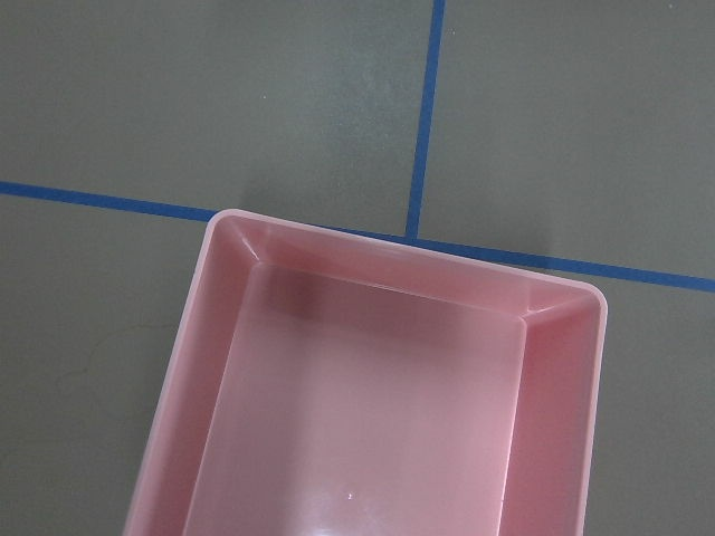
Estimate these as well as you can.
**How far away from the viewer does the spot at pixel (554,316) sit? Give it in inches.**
14.3 inches

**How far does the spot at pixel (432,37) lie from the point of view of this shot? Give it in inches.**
17.9 inches

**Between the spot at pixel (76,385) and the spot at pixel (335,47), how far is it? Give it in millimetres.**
345 millimetres

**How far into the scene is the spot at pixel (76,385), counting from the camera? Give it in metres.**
0.387 metres

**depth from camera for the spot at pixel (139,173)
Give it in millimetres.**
420 millimetres

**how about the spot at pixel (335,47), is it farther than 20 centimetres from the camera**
yes

